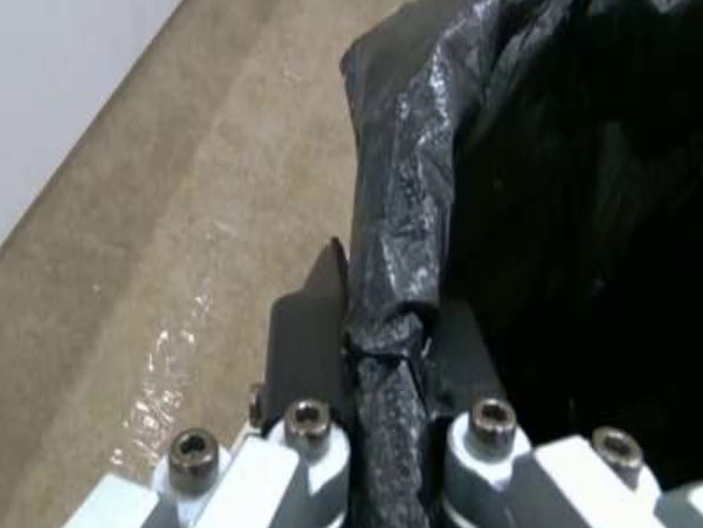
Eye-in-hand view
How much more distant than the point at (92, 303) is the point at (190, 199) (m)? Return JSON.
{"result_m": 0.118}
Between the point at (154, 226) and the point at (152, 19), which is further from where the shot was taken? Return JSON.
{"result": "point at (152, 19)"}
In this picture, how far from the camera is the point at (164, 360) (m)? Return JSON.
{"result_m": 0.619}
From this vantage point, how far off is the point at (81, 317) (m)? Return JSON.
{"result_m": 0.625}
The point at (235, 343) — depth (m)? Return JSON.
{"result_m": 0.648}
